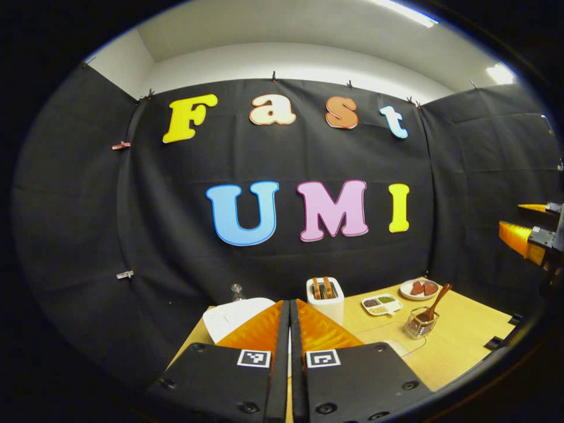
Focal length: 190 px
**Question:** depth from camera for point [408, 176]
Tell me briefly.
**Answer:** 934 millimetres from the camera.

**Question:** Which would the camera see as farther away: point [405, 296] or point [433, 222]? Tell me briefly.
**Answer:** Probably point [433, 222].

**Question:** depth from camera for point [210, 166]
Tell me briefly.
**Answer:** Maybe 821 millimetres.

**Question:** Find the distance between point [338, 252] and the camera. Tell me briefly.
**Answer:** About 883 millimetres.

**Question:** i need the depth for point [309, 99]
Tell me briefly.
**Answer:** Its depth is about 871 millimetres.

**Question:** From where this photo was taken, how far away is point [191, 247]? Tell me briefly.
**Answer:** 799 millimetres.

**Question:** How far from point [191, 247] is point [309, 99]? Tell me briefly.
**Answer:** Looks like 1073 millimetres.

